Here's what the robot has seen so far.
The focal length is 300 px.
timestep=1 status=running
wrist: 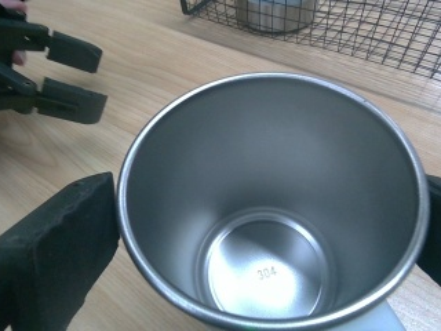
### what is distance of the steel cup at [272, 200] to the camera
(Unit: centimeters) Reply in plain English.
The distance between the lens and the steel cup at [272, 200] is 12.9 cm.

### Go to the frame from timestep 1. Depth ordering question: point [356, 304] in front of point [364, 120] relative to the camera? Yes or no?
yes

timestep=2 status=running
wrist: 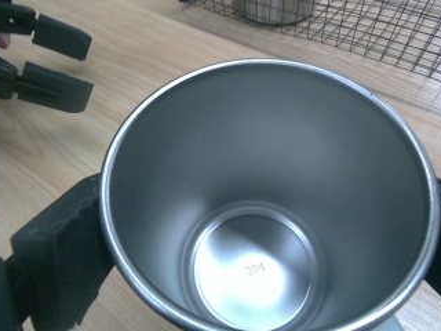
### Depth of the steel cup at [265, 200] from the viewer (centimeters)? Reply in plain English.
The distance between the lens and the steel cup at [265, 200] is 12.3 cm.

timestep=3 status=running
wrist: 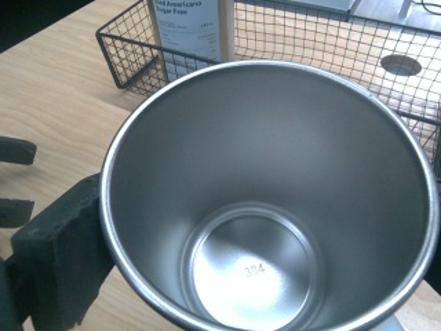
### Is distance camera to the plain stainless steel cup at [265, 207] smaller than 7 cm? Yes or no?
no

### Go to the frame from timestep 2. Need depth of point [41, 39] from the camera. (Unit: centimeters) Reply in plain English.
The camera sees point [41, 39] at a depth of 24.4 cm.

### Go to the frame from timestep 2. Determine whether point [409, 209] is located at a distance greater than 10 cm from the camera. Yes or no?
no

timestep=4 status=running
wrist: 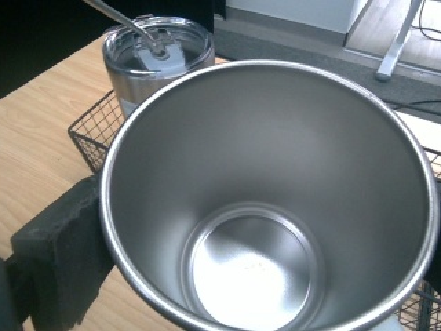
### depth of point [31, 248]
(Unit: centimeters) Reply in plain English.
Relative to the camera, point [31, 248] sits at a depth of 5.9 cm.

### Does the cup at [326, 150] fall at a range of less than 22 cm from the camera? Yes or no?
yes

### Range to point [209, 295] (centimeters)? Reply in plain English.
The depth of point [209, 295] is 10.5 cm.

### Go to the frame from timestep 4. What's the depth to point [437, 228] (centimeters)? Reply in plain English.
Measured from the camera, point [437, 228] is 6.6 cm away.

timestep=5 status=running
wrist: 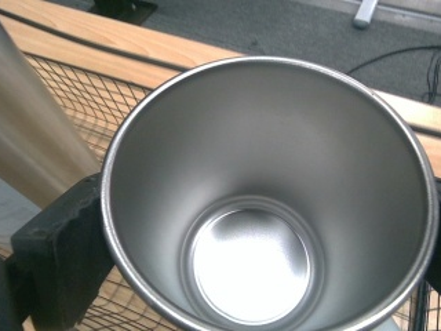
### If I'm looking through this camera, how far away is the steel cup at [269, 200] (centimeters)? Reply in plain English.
The range from the camera to the steel cup at [269, 200] is 12.6 cm.

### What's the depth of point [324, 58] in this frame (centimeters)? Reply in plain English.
In this image, the depth of point [324, 58] is roughly 123.1 cm.

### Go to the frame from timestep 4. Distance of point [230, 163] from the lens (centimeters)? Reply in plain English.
The distance from the camera to point [230, 163] is 11.4 cm.

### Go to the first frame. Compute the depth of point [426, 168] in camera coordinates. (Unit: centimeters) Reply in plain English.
The scene depth at point [426, 168] is 19.2 cm.

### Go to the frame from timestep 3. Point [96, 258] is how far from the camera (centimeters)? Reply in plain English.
The scene depth at point [96, 258] is 7.5 cm.

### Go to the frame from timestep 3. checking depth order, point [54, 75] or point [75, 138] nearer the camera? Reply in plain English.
Of point [54, 75] and point [75, 138], the shallower in depth is point [75, 138].

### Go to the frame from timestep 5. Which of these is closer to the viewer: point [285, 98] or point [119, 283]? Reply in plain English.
Between point [285, 98] and point [119, 283], the one closer to the camera is point [285, 98].

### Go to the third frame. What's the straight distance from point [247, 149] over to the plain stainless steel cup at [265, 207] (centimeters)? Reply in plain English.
The distance from point [247, 149] to the plain stainless steel cup at [265, 207] is 2.9 cm.

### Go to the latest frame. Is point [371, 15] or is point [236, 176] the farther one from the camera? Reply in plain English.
When point [371, 15] and point [236, 176] are compared by camera distance, the farther is point [371, 15].

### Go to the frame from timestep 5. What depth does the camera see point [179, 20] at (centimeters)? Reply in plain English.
From where the picture was taken, point [179, 20] is about 142.2 cm away.

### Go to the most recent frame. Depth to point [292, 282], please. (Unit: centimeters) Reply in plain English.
The photo places point [292, 282] at a depth of 10.9 cm.

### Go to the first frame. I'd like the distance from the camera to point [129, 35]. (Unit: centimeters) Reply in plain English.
Measured from the camera, point [129, 35] is 34.1 cm away.

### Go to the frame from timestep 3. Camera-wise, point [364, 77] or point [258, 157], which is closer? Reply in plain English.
Looking at point [364, 77] and point [258, 157], the camera sits closer to point [258, 157].

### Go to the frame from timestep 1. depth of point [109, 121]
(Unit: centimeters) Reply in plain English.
The camera is separated from point [109, 121] by 25.8 cm.

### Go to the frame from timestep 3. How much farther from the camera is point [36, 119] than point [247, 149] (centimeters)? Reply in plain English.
The range offset of point [36, 119] beyond point [247, 149] is 26.2 cm.

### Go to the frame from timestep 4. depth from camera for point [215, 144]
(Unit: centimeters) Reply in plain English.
From the lens, point [215, 144] is about 10.7 cm away.

